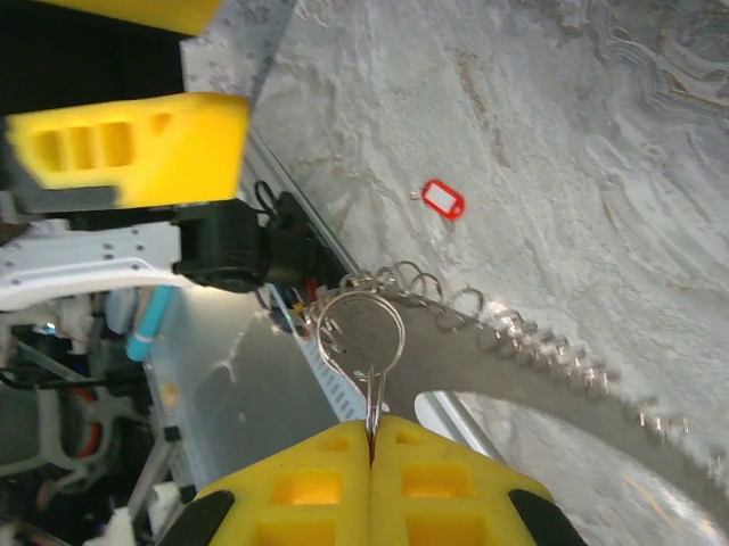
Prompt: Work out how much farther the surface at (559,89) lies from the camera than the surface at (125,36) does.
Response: 163 mm

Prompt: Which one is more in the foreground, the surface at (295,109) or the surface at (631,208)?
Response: The surface at (631,208)

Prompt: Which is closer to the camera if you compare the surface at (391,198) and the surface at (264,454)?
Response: The surface at (391,198)

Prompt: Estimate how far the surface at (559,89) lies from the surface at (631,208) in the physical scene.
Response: 103 mm

